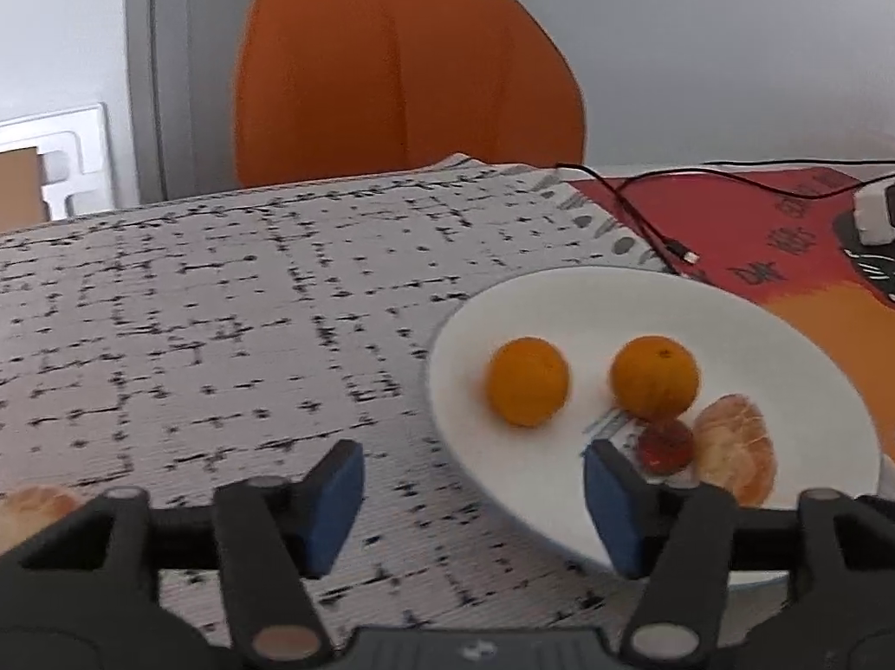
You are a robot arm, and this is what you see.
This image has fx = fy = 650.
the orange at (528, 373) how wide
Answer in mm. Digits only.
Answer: 39
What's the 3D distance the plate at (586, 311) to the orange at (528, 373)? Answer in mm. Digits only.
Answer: 78
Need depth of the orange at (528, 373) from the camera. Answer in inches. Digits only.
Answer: 10.9
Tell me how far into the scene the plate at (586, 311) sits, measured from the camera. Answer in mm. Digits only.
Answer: 341
